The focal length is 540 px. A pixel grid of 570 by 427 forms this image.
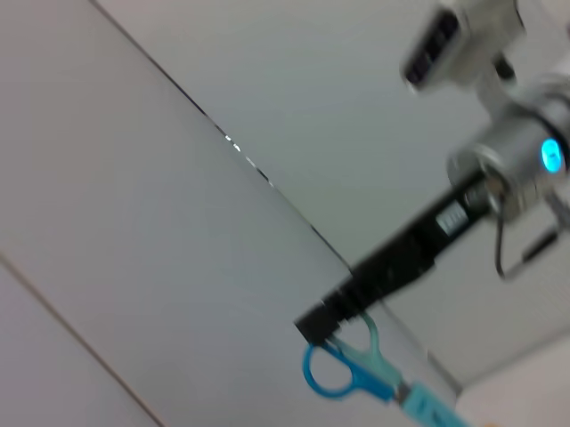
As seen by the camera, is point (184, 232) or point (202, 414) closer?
point (202, 414)

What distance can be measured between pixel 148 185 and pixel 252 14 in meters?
0.263

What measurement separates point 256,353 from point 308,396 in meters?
0.075

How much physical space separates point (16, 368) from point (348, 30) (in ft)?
1.687

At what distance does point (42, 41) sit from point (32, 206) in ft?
0.882

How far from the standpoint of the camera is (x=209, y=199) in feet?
2.268

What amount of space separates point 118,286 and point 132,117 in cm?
26.0

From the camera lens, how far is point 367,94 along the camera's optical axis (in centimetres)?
69.5

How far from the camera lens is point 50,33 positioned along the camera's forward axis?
0.700 meters

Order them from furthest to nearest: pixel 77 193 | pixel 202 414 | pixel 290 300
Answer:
pixel 290 300
pixel 77 193
pixel 202 414

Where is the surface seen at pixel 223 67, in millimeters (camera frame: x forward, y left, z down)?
(752, 77, -206)

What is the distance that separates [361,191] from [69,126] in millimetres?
384

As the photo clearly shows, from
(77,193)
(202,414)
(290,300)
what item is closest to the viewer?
(202,414)

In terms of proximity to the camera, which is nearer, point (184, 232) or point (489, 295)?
point (184, 232)

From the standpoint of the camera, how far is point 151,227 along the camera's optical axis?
23.64 inches

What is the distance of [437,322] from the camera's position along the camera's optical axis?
0.805m

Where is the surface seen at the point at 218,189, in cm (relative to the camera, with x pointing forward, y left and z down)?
(71.7, 8.0, -3.6)

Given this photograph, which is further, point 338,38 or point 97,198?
point 338,38

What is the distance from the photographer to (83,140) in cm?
61.8

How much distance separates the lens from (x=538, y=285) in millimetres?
727

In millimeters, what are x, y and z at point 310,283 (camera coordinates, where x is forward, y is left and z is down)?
(714, -42, 89)

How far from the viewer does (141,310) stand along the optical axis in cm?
52.6

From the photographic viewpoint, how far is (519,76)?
62.5cm
